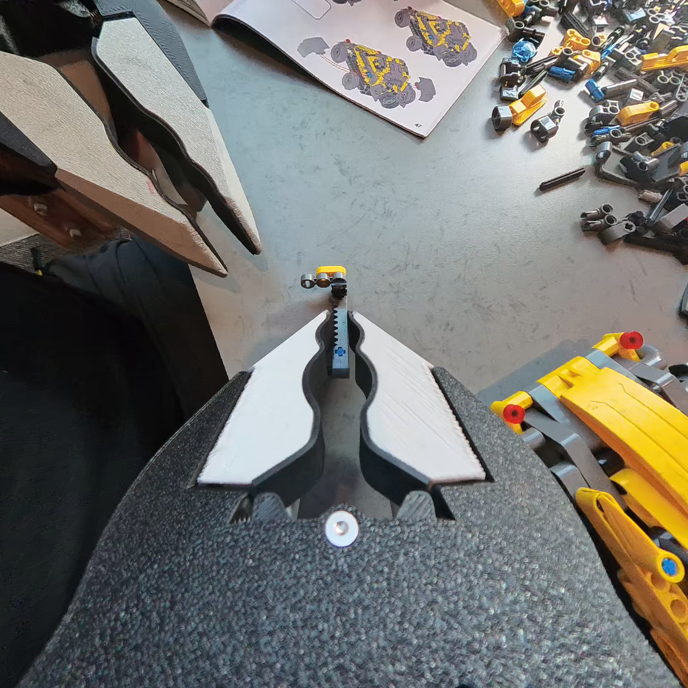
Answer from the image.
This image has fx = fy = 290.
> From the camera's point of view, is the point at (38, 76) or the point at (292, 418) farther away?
The point at (38, 76) is more distant.
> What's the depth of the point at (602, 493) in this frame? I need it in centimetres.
The camera is 9.5 cm from the point at (602, 493).
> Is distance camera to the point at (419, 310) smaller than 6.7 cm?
no
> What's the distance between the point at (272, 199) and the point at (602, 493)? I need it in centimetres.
It's about 20.6 cm.
